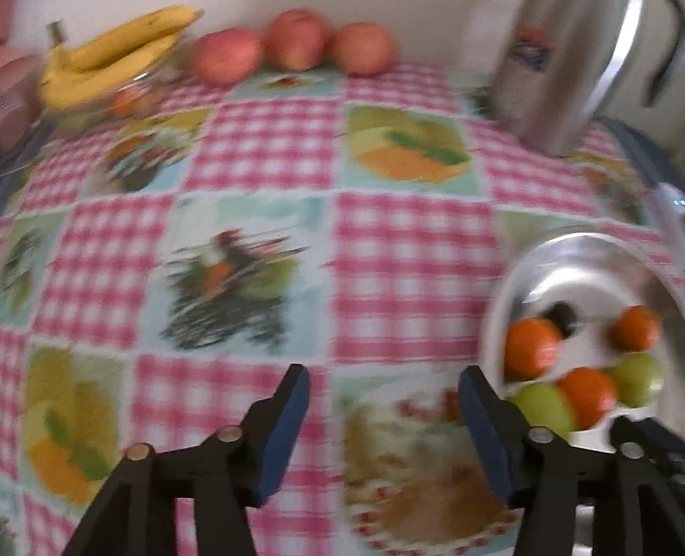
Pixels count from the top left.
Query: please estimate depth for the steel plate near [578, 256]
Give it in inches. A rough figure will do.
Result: Roughly 8 inches.
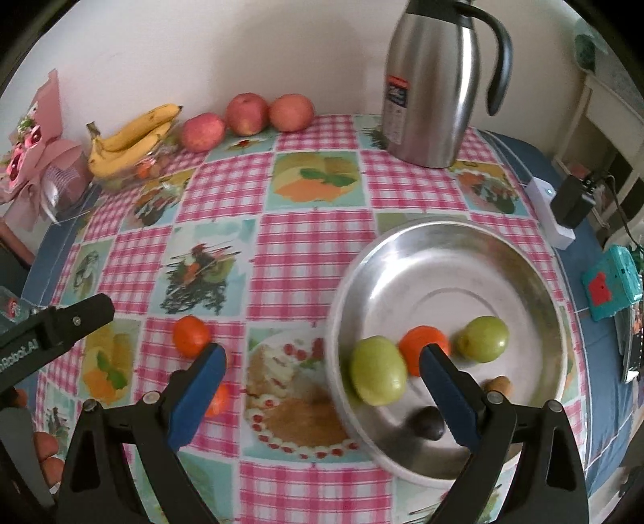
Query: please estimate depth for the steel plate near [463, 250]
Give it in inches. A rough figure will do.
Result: Roughly 9 inches.
